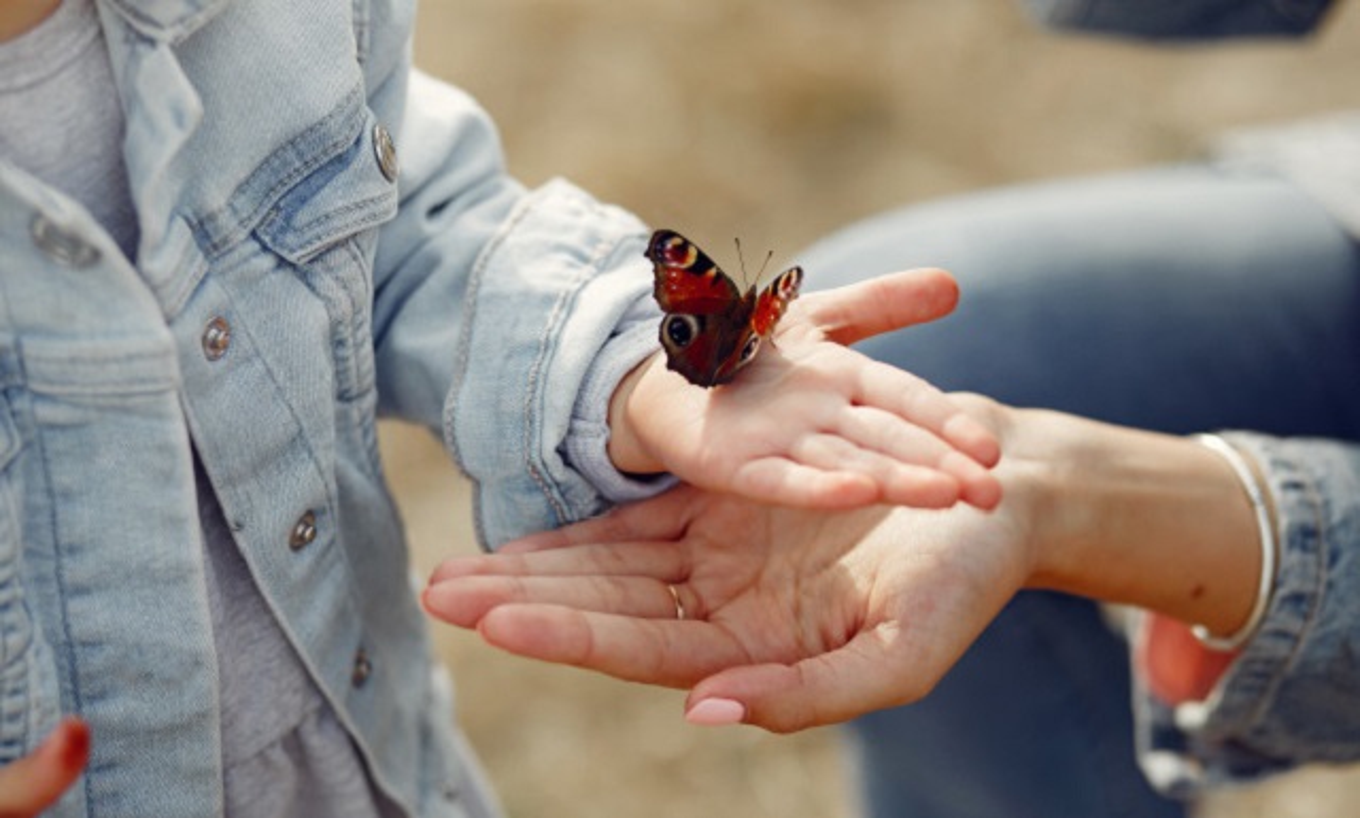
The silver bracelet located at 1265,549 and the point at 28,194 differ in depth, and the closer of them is the point at 28,194.
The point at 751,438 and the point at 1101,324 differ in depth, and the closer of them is the point at 751,438.
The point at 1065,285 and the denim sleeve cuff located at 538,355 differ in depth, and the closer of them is the denim sleeve cuff located at 538,355.
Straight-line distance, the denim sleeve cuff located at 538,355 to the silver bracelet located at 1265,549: 22 cm.
